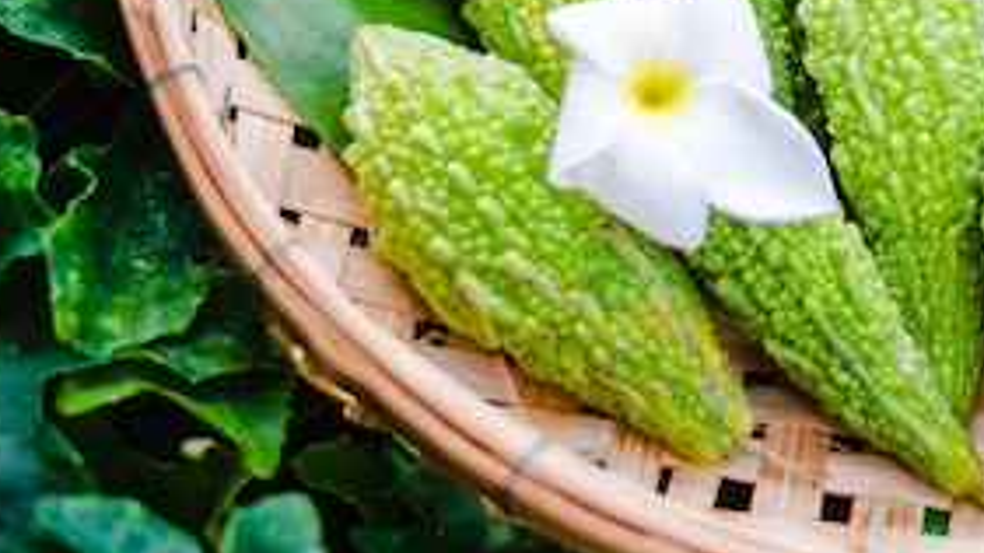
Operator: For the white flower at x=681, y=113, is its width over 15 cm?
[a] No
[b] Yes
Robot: a
